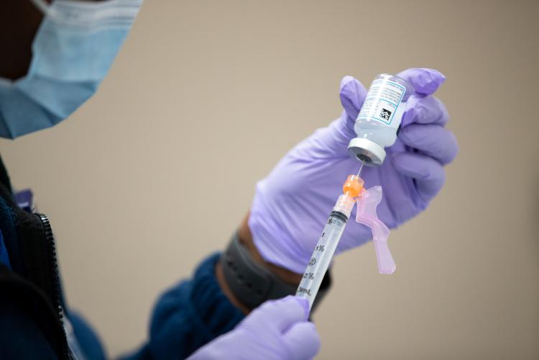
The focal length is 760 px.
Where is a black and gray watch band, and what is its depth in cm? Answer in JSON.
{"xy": [257, 278], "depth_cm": 47.1}
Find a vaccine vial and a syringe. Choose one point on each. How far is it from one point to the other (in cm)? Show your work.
Vaccine vial: at (379, 119), depth ~ 37.8 cm
Syringe: at (330, 239), depth ~ 38.5 cm
Gap across the image ~ 6.4 cm
Depth gap = 38.5 - 37.8 = 0.7 cm
Distance = sqrt(gap across the image**2 + depth gap**2) = sqrt(6.4**2 + 0.7**2) = 6.4 cm
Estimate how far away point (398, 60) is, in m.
0.552
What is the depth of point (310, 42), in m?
0.630
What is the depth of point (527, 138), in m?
0.597
